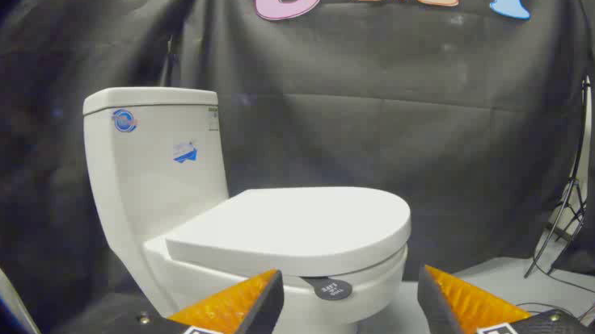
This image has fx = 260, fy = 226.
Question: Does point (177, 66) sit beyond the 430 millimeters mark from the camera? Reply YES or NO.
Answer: YES

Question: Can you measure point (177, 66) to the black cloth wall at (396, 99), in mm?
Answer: 787

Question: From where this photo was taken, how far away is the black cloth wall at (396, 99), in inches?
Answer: 29.1

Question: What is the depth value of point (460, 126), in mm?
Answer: 671

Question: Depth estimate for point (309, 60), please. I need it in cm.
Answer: 81.6

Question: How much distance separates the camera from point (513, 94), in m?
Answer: 0.584

